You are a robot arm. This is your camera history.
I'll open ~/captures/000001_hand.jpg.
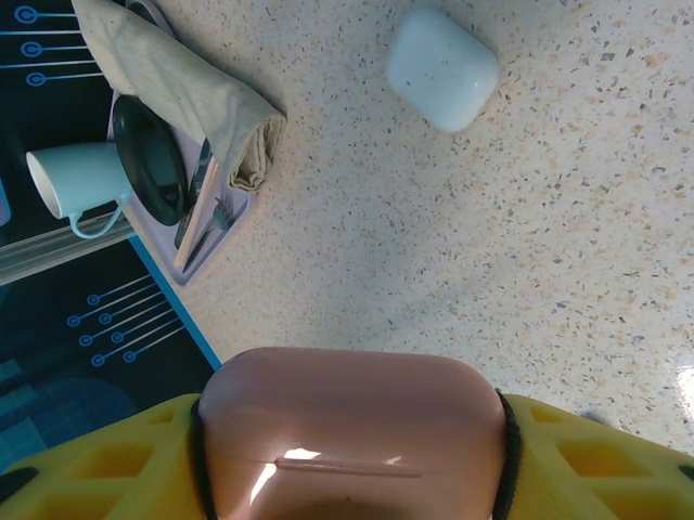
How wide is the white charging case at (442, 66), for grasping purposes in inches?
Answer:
~2.2 in
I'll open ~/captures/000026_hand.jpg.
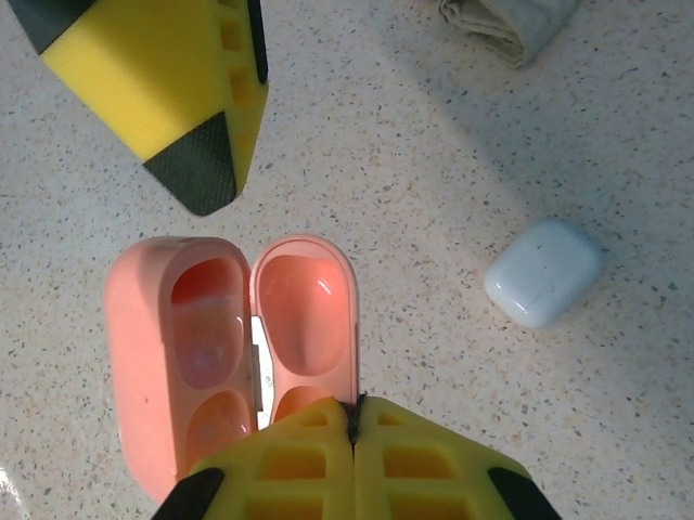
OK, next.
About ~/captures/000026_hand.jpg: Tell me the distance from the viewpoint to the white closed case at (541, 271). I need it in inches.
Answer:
~8.9 in
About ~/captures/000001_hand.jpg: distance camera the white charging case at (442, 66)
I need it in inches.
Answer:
~7.9 in
